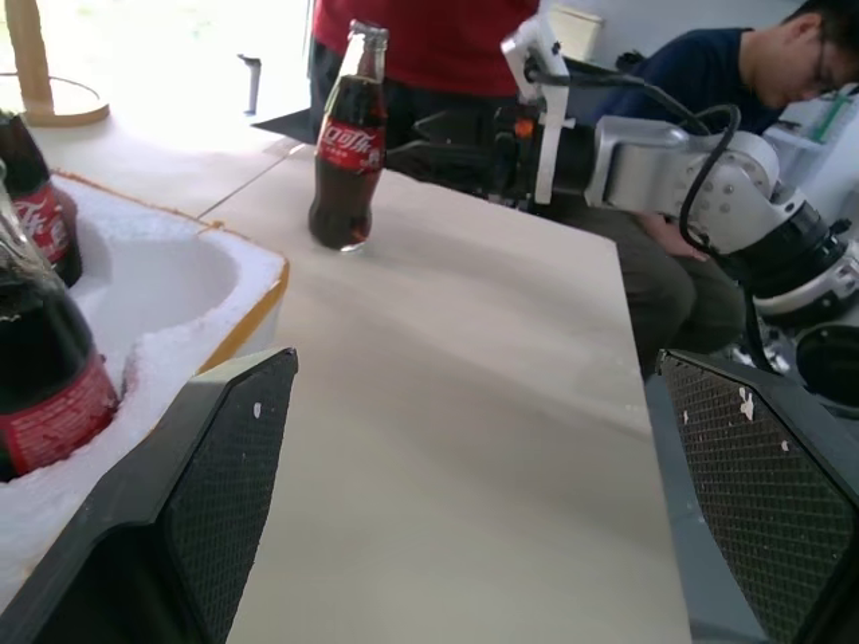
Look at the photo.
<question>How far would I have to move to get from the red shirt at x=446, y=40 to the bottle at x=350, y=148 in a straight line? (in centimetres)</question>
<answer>Close to 50.2 centimetres.</answer>
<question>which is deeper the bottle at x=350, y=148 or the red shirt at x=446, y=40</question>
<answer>The red shirt sits farther back.</answer>
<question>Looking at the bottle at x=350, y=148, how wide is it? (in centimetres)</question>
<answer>Approximately 5.2 centimetres.</answer>
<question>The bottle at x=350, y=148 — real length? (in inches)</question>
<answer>Around 7.1 inches long.</answer>
